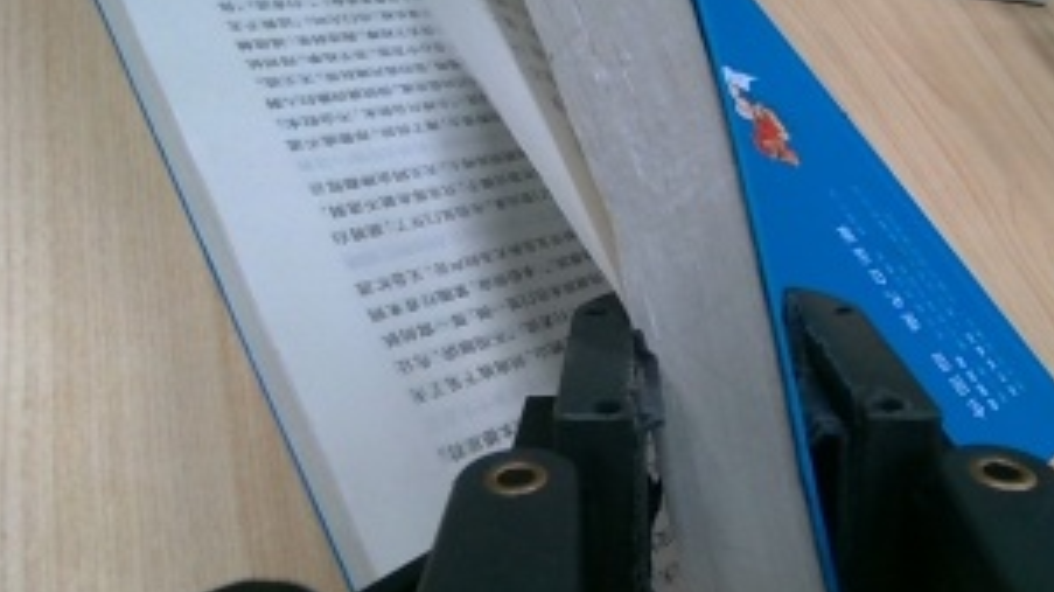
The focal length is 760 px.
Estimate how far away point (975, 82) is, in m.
0.328
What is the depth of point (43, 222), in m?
0.154
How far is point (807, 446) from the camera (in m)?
0.081
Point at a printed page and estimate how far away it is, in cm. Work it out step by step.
Position in the image: (407, 271)
Edge pixels: (202, 237), (494, 109)
Size in the image = √((494 − 202)² + (237 − 109)²) = 319 px
Physical size ≈ 7.3 cm
Distance = focal length × physical size ÷ size in the image = 760 × 7.3 ÷ 319 = 17.4 cm
